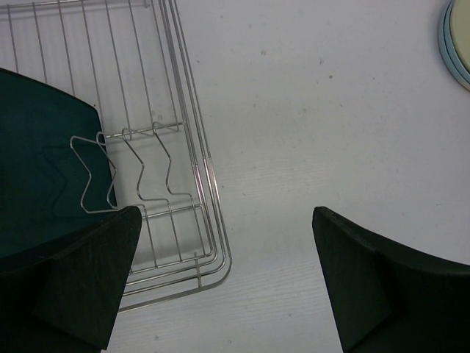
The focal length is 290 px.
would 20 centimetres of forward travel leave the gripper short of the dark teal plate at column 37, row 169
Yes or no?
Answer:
No
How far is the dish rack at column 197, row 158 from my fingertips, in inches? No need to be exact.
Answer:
10
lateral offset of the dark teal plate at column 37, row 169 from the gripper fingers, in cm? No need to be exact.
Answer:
left by 19
